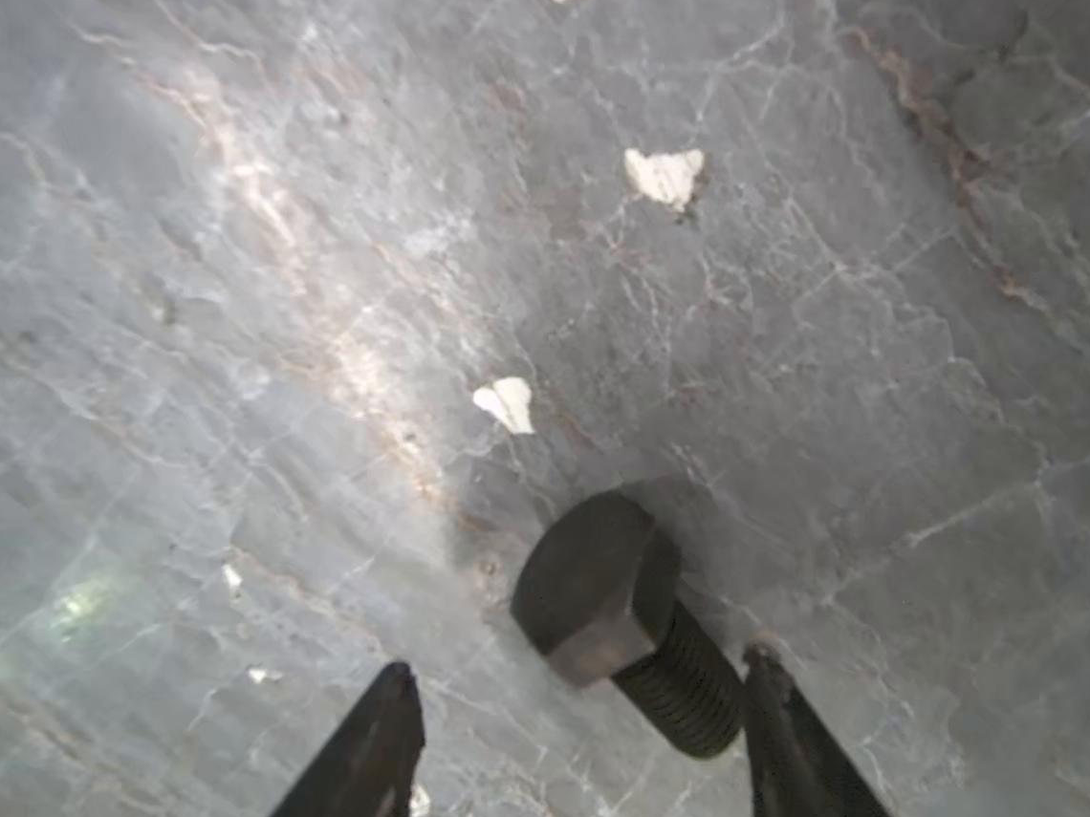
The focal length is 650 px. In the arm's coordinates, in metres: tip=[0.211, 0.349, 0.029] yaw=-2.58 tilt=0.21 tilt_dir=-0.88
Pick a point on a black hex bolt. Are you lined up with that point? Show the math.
Black hex bolt: at (640, 646)
Spot straight below the gripper: (595, 706)
Error right in the image ≈ 0.007 m
Error up in the image ≈ 0.012 m
Image right, in the arm's axes = (cos(yaw), sin(yaw)) = (cos(-2.58), sin(-2.58)) = (-0.846, -0.533)
Image up, in the arm's axes = (-sin(yaw), cos(yaw)) = (0.533, -0.846)
Move = error right × image right + error up × image up = 0.007 × (-0.846, -0.533) + 0.012 × (0.533, -0.846) = (0.000, -0.014) m
New position = tip + move = (0.211, 0.349) + (0.000, -0.014) = (0.211, 0.335) m
Length of the move = √(0.000² + (-0.014)²) = 0.014 m
Lined up (within 0.02 m)? 0.014 < 0.02, so yes
